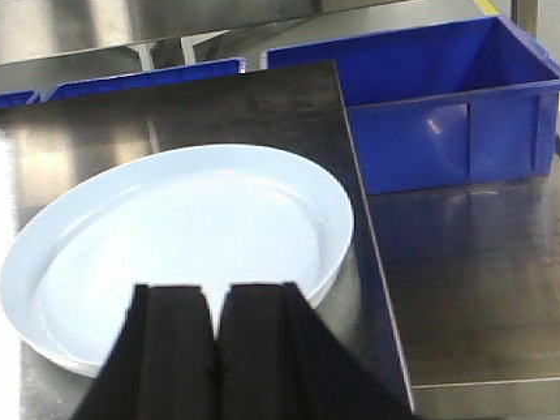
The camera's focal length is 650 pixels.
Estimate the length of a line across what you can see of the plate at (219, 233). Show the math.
Physical span ≈ 18.3 cm
Edge pixels: (1, 303), (345, 194)
Apparent span = √((345 − 1)² + (303 − 194)²) = 361 px
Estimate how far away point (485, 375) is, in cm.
74.7
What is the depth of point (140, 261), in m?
0.353
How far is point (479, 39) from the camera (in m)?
1.205
